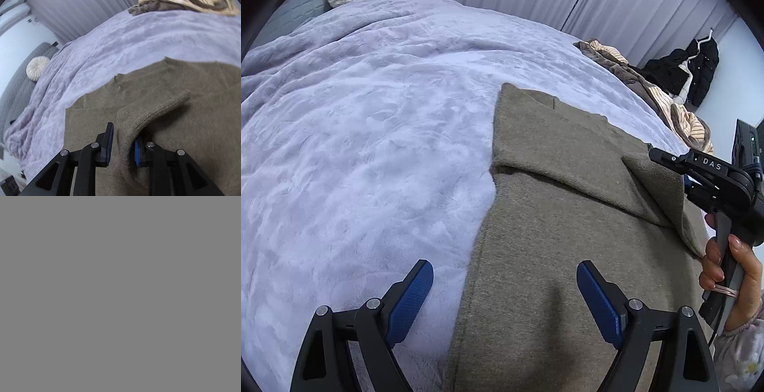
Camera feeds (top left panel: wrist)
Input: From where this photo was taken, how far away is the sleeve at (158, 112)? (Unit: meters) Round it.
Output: 0.10 meters.
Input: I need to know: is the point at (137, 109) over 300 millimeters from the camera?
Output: no
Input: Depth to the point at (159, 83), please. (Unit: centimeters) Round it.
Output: Depth: 17 centimeters.
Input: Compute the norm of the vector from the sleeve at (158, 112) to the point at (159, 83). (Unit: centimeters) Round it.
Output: Looks like 8 centimeters.
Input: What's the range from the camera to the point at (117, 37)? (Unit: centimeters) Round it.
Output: 42 centimeters from the camera.
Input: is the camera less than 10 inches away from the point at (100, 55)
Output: no
